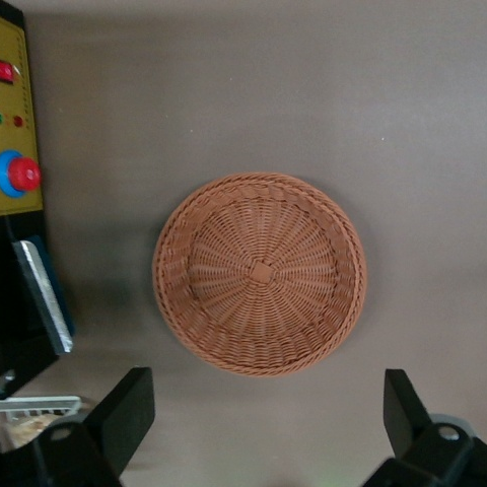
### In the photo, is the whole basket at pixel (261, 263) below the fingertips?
Nope.

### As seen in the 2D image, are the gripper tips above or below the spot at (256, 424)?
Above.

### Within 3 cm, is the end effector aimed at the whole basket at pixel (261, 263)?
Nope.

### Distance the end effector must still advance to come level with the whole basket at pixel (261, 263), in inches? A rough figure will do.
Roughly 16 in.

